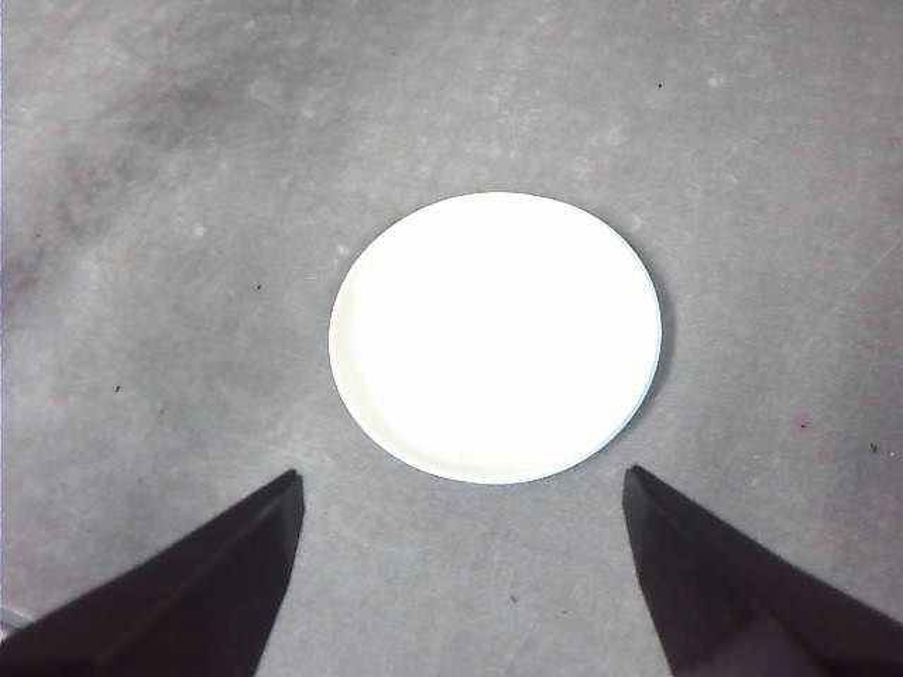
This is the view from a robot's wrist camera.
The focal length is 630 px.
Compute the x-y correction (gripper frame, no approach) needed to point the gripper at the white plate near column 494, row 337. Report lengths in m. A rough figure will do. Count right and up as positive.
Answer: (0.02, -0.08)
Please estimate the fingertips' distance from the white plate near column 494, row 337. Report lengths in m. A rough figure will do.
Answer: 0.30
